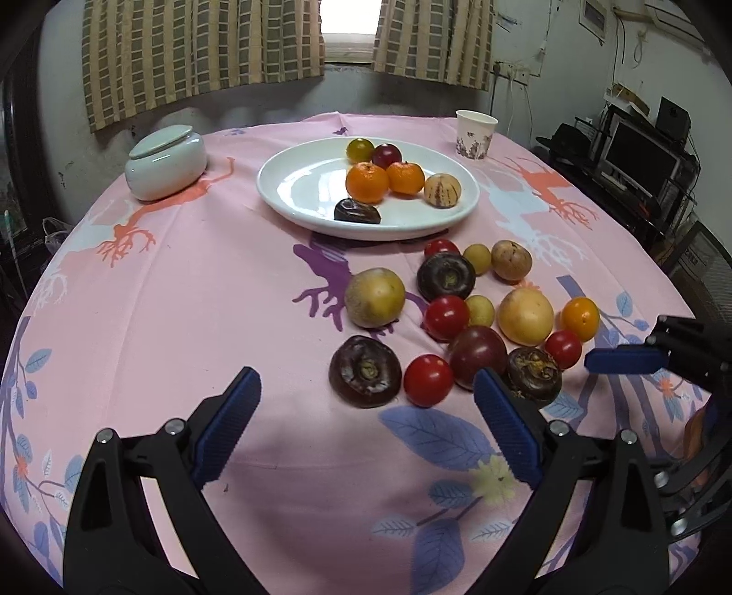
[INFO] breadth of the dark round fruit at pixel column 364, row 372 (cm): 4.1
[INFO] the tomato at pixel column 428, row 376 depth (cm): 14.4
[INFO] the tomato at pixel column 428, row 376 breadth (cm): 2.8
[INFO] estimated depth of the white plate at pixel column 301, row 182 (cm): 31.9
